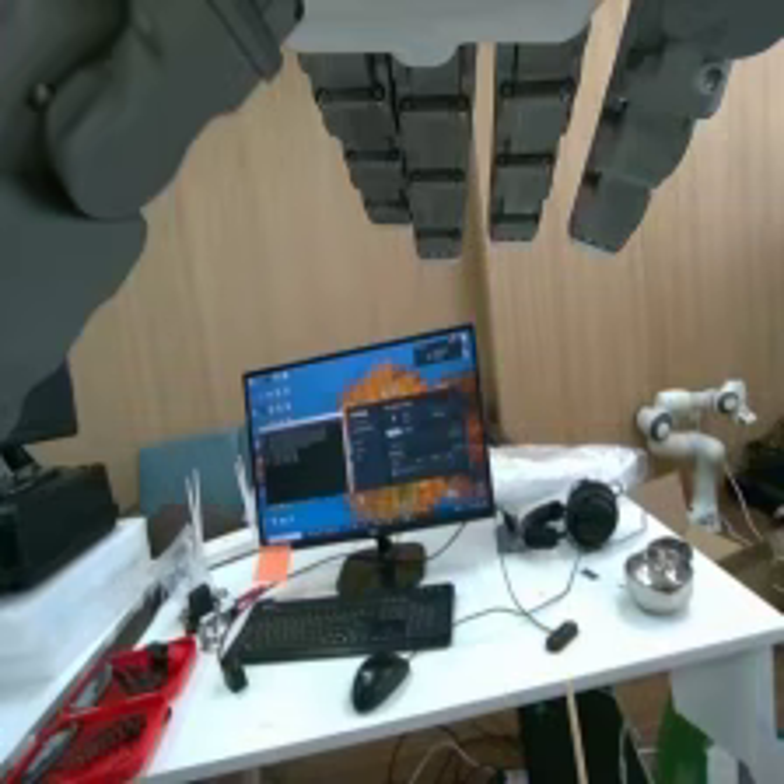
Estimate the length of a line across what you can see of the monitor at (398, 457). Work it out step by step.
Physical size ≈ 52.9 cm
Edge pixels: (253, 473), (483, 448)
Size in pixels = √((483 − 253)² + (473 − 448)²) = 231 px
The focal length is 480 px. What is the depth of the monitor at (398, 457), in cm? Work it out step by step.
Distance from the camera = focal length × physical size / size in pixels = 480 × 52.9 / 231 = 109.9 cm
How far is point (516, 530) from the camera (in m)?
1.139
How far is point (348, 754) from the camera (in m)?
1.766
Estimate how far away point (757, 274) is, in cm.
263.8
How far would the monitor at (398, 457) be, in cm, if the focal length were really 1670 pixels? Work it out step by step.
Distance from the camera = focal length × physical size / size in pixels = 1670 × 52.9 / 231 = 382.4 cm
